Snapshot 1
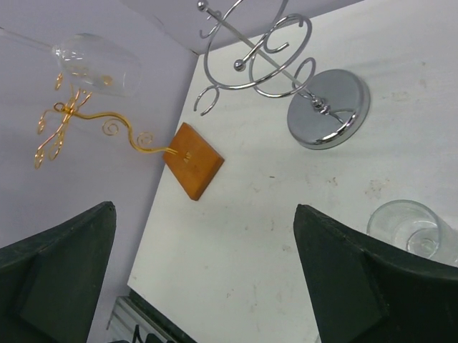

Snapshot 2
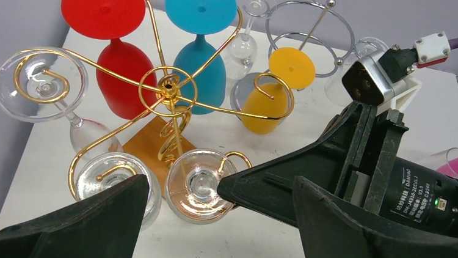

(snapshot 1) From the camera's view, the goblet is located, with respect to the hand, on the left.
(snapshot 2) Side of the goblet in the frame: left.
